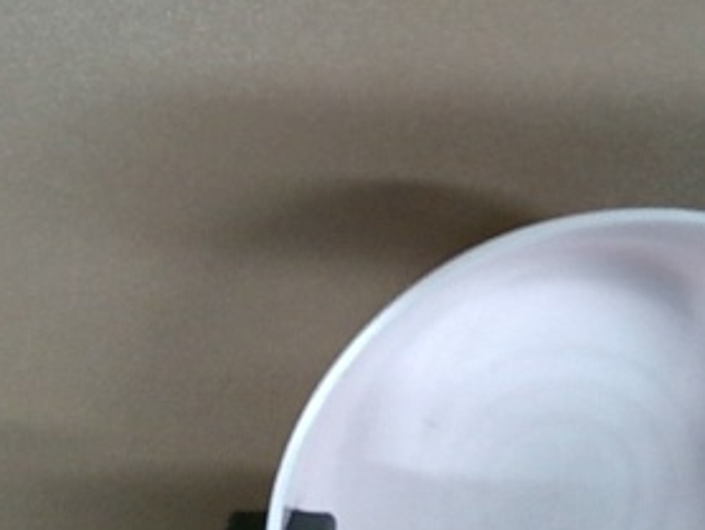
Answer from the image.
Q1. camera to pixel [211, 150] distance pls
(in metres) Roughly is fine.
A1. Looks like 0.18 m.

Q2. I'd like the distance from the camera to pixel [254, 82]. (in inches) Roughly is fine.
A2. 7 in from the camera.

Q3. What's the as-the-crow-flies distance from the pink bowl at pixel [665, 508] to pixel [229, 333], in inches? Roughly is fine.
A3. Best guess: 4 in.

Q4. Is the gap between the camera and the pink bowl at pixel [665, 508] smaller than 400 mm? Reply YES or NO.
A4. YES

